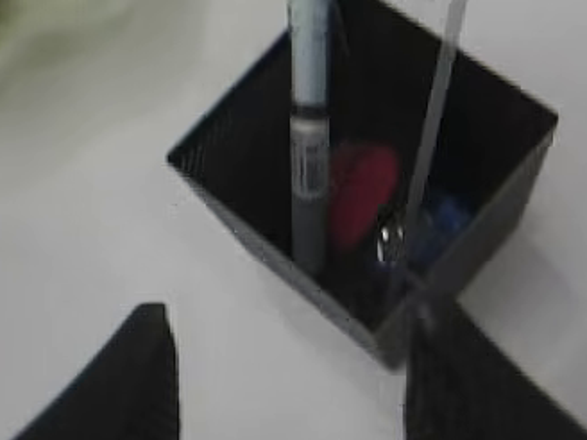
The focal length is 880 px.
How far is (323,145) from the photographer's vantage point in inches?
9.85

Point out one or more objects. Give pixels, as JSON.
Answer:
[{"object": "clear ruler", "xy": [432, 15]}, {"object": "black mesh pen holder", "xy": [498, 147]}]

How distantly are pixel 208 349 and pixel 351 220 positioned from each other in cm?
7.2

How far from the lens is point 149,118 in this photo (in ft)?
1.146

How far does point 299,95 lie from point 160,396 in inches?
5.57

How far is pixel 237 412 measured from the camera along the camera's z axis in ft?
1.027

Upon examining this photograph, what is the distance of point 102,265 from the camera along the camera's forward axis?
1.099 feet

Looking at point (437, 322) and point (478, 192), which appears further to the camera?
point (478, 192)

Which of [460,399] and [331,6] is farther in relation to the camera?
[331,6]

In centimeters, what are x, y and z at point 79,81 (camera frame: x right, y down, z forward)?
(-8.8, -5.7, 35.9)

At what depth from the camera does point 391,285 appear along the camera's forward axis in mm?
297

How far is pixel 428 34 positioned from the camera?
0.223 metres

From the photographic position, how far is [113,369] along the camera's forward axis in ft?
0.322

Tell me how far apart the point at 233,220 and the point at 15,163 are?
0.156 meters

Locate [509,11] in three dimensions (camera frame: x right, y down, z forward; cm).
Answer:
(8.4, -8.2, 33.8)

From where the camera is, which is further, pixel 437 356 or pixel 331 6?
pixel 331 6

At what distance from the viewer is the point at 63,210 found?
1.128 ft

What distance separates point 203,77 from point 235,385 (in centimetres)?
12.2
